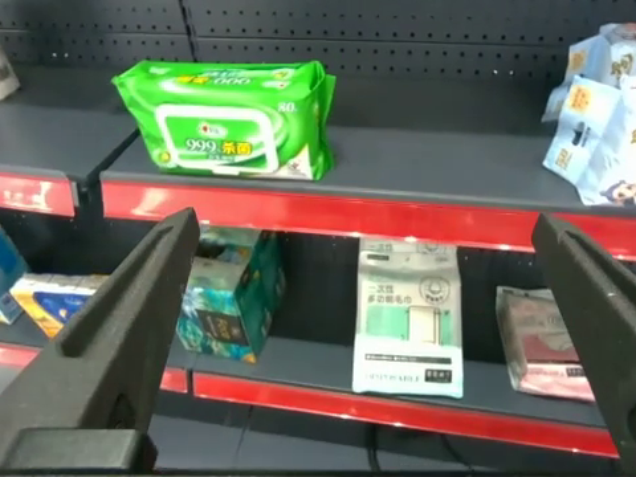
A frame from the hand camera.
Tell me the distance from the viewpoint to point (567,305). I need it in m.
0.109 m.
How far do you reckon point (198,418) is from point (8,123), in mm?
765 mm.
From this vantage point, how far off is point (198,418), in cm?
106.9 cm.
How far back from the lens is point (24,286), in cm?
77.6 cm.
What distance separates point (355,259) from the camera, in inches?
34.6 in.
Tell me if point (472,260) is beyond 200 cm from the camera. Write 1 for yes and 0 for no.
0
